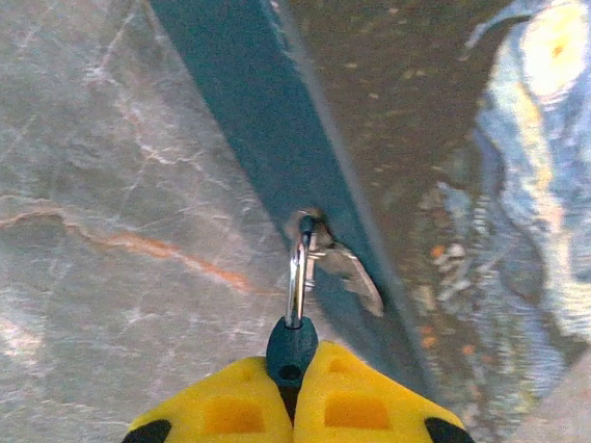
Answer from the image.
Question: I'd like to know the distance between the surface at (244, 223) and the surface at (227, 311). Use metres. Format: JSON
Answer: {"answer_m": 0.036}

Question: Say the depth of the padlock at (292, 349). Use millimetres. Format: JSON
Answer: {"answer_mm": 86}

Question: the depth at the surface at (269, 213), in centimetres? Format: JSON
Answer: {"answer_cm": 15.1}

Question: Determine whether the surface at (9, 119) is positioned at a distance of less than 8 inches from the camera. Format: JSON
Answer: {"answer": true}

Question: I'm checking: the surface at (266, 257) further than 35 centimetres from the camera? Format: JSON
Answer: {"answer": false}

